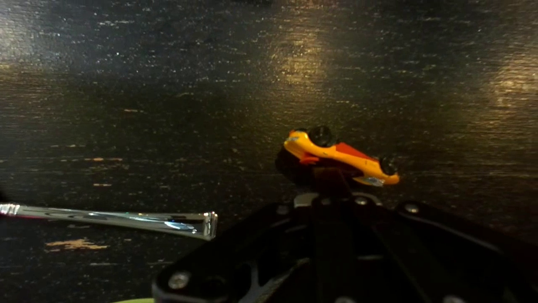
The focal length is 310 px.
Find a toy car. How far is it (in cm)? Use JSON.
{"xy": [318, 150], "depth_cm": 18.0}
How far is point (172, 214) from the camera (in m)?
0.189
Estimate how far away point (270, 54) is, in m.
0.215
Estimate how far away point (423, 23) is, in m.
0.232
